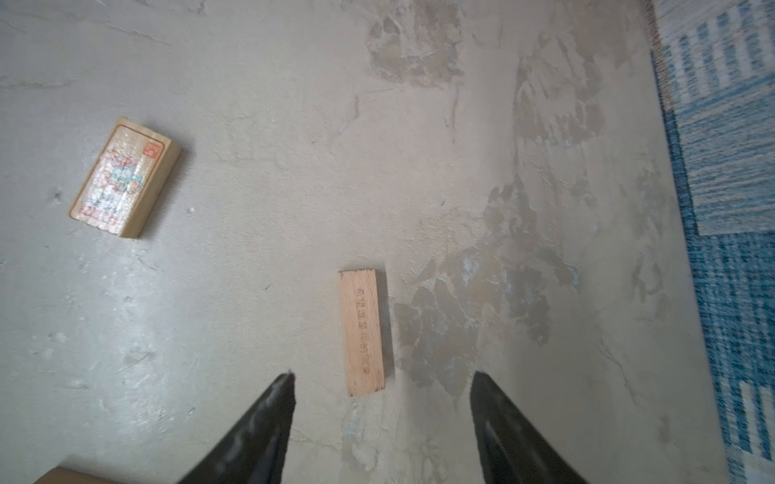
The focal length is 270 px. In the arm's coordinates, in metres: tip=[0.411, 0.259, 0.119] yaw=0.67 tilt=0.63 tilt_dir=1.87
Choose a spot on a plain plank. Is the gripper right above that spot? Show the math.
Plain plank: at (363, 331)
Where the gripper would land: (346, 337)
Offset right in the image ≈ 0.010 m
Offset up in the image ≈ 0.003 m
Image right, in the arm's axes = (cos(yaw), sin(yaw)) = (cos(0.67), sin(0.67)) = (0.784, 0.621)
Image up, in the arm's axes = (-sin(yaw), cos(yaw)) = (-0.621, 0.784)
Move = offset right × image right + offset up × image up = 0.010 × (0.784, 0.621) + 0.003 × (-0.621, 0.784) = (0.006, 0.009) m
Target = tip + move = (0.411, 0.259) + (0.006, 0.009) = (0.417, 0.268) m
Distance to move = √(0.006² + 0.009²) = 0.011 m
Lined up (within 0.02 m)? 0.011 < 0.02, so yes
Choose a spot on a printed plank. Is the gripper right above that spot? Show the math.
Printed plank: at (125, 178)
Where the gripper would land: (346, 337)
Offset right in the image ≈ -0.128 m
Offset up in the image ≈ 0.090 m
Image right, in the arm's axes = (cos(yaw), sin(yaw)) = (cos(0.67), sin(0.67)) = (0.784, 0.621)
Image up, in the arm's axes = (-sin(yaw), cos(yaw)) = (-0.621, 0.784)
Move = offset right × image right + offset up × image up = -0.128 × (0.784, 0.621) + 0.090 × (-0.621, 0.784) = (-0.156, -0.009) m
Target = tip + move = (0.411, 0.259) + (-0.156, -0.009) = (0.255, 0.250) m
Distance to move = √((-0.156)² + (-0.009)²) = 0.156 m
Lined up (within 0.02 m)? 0.156 ≥ 0.02, so no
